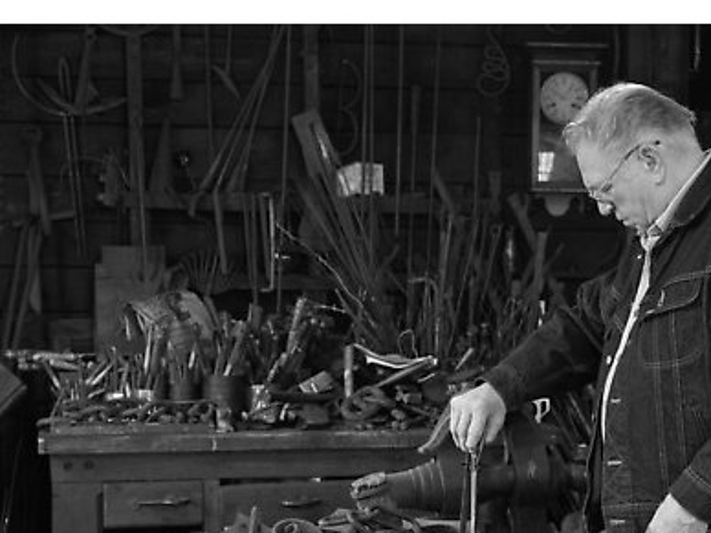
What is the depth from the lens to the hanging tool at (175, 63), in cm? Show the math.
Opposite edges: (176, 25), (176, 101)
Physical span parallel to the image plane ≈ 32.0 cm
Span in pixels = 101 - 25 = 76 px
Focal length ≈ 1380 px
Depth = focal length · physical span / span in pixels = 1380 · 32.0 / 76 = 581.1 cm
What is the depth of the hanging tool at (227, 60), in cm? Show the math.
Opposite edges: (229, 25), (236, 100)
Physical span parallel to the image plane ≈ 31.9 cm
Span in pixels = √((236 - 229)² + (100 - 25)²) = 75 px
Depth = focal length · physical span / span in pixels = 1380 · 31.9 / 75 = 587.0 cm
